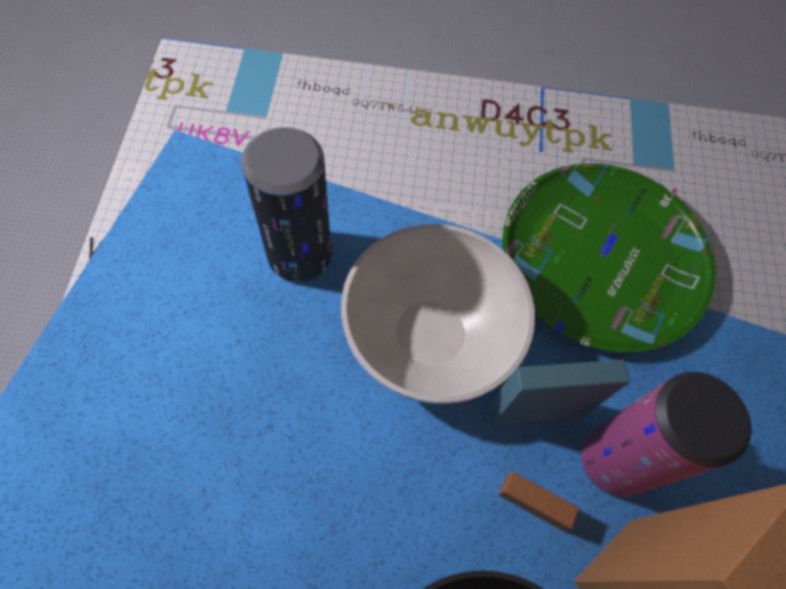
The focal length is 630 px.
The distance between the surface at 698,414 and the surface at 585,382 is 67 mm.
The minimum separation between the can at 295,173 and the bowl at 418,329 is 30 mm.
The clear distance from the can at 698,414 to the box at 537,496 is 26 mm.
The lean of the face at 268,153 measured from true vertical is 90 degrees.
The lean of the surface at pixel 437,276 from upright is 52 degrees.
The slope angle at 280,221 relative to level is 90 degrees.
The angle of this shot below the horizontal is 65 degrees.
